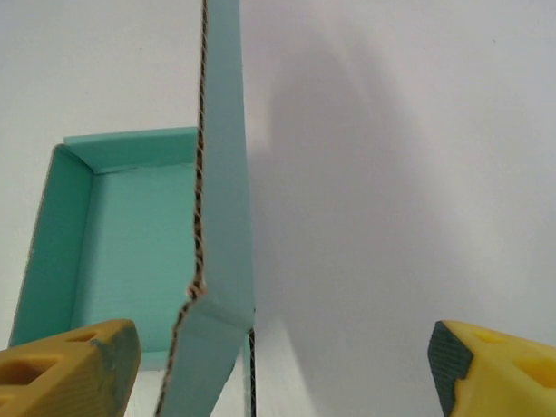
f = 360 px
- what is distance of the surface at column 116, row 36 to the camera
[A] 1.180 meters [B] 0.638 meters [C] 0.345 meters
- C
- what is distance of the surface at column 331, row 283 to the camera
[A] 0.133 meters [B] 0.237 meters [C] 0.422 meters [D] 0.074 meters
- B
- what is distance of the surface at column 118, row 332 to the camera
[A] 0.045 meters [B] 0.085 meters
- B
